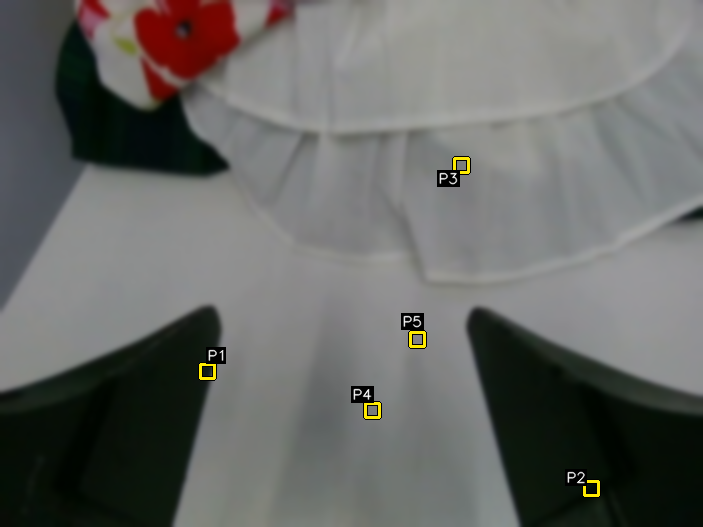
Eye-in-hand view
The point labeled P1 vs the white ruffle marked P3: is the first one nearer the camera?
Yes.

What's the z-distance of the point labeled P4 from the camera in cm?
22.3

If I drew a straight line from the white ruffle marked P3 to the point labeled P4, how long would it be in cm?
13.7

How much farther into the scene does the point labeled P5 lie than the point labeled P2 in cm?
16.1

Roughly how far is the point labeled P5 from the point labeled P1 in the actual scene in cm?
13.2

